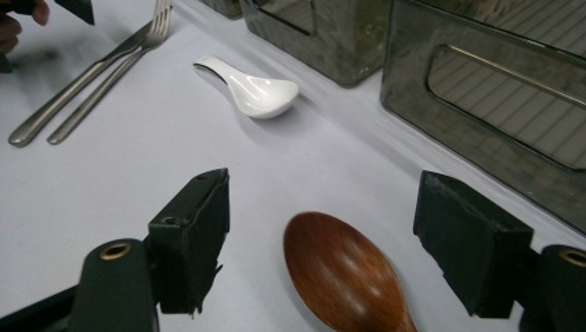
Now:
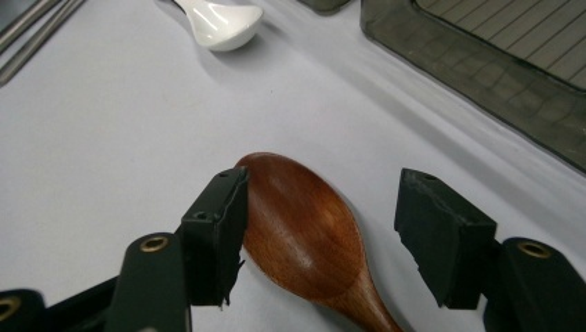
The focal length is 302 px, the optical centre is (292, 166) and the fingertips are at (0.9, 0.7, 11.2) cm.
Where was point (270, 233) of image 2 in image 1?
[319, 281]
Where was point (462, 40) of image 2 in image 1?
[463, 117]
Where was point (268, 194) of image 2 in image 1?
[316, 247]
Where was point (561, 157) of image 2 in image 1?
[557, 216]
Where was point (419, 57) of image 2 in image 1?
[431, 128]
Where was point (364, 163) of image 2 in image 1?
[393, 220]
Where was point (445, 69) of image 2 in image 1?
[455, 140]
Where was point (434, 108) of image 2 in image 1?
[447, 171]
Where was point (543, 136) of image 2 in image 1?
[541, 198]
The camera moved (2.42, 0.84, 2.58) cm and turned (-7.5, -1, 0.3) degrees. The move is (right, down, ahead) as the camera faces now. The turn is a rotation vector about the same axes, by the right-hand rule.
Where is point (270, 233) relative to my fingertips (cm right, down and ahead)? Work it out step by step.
Match in image 1: (319, 281)
Lens distortion: small
With the camera's turn undone = (319, 281) rotated by (7.5, 1, -0.3) degrees = (324, 238)
Shift in x = 324 - 270 = 54 px
Pixels from centre = 324 - 292 = 32 px
Depth = (focal length * move right - pixels from centre * move ahead) / shift = (302 * 2.42 - 32 * 2.58) / 54 = (730.84 - 82.56) / 54 = 648.28 / 54 = 12.0 cm
Right of the camera = (x - centre x) * depth / focal length = (270 - 292) * 12.0 / 302 = -0.9 cm
Down from the camera = (y - centre y) * depth / focal length = (233 - 166) * 12.0 / 302 = 2.7 cm
From the fingertips = (right, down, depth) - fingertips = (-0.9, 2.7, 12.0) - (0.9, 0.7, 11.2) = (-1.8, 2.0, 0.8) cm
Would the fingertips close on that exact spot? no
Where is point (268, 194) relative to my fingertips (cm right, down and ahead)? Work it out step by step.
Match in image 1: (316, 247)
Lens distortion: small
With the camera's turn undone = (316, 247) rotated by (7.5, 1, -0.3) degrees = (321, 206)
Shift in x = 321 - 268 = 53 px
Pixels from centre = 321 - 292 = 29 px
Depth = (focal length * move right - pixels from centre * move ahead) / shift = (302 * 2.42 - 29 * 2.58) / 53 = (730.84 - 74.82) / 53 = 656.02 / 53 = 12.4 cm
Right of the camera = (x - centre x) * depth / focal length = (268 - 292) * 12.4 / 302 = -1.0 cm
Down from the camera = (y - centre y) * depth / focal length = (194 - 166) * 12.4 / 302 = 1.1 cm
From the fingertips = (right, down, depth) - fingertips = (-1.0, 1.1, 12.4) - (0.9, 0.7, 11.2) = (-1.9, 0.4, 1.2) cm
Would the fingertips close on that exact spot? maybe
